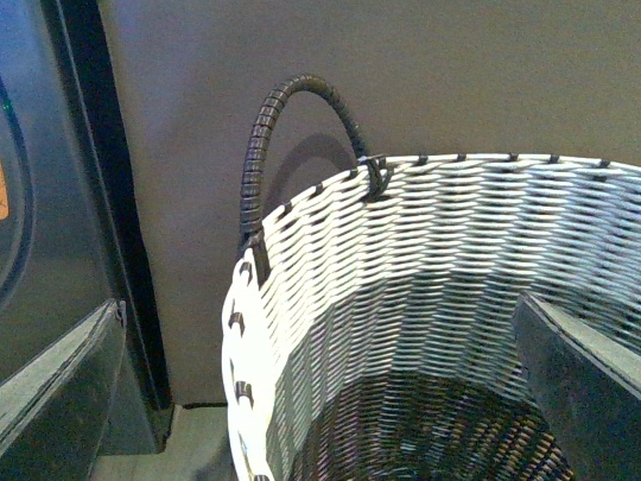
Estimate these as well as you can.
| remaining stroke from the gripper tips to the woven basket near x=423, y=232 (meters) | 0.27 |
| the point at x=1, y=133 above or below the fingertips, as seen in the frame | above |
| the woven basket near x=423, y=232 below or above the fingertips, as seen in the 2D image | above |
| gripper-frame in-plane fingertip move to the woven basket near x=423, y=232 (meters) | right: 0.13, down: 0.16 |
